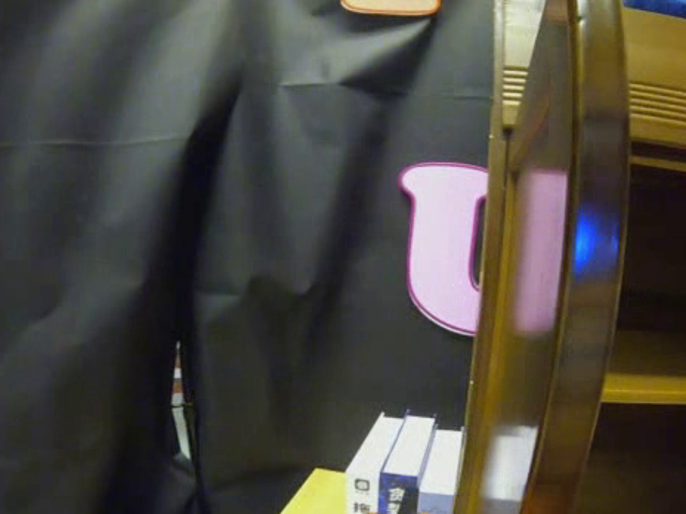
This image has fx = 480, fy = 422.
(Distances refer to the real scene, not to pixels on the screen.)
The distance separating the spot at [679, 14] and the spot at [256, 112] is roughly 58 centimetres.
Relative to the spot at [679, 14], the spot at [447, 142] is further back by 42 centimetres.
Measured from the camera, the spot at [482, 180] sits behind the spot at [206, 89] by 11 centimetres.
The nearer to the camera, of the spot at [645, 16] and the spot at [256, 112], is the spot at [645, 16].
